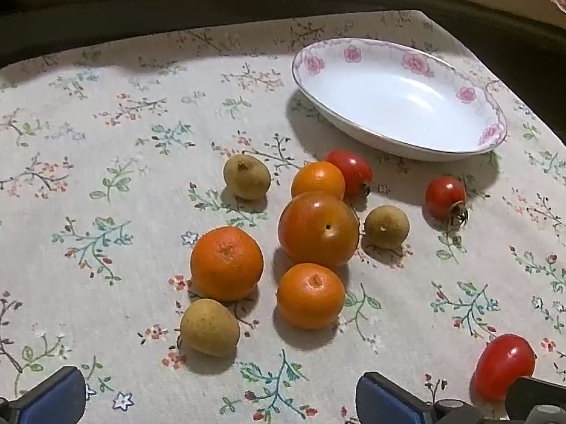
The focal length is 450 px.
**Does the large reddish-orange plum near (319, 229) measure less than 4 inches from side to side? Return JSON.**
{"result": true}

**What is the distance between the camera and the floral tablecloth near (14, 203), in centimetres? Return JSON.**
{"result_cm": 26.2}

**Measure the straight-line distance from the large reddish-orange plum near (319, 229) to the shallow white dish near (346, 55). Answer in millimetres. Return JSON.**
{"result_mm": 250}

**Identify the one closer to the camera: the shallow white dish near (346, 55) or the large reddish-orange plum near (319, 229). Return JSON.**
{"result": "large reddish-orange plum"}

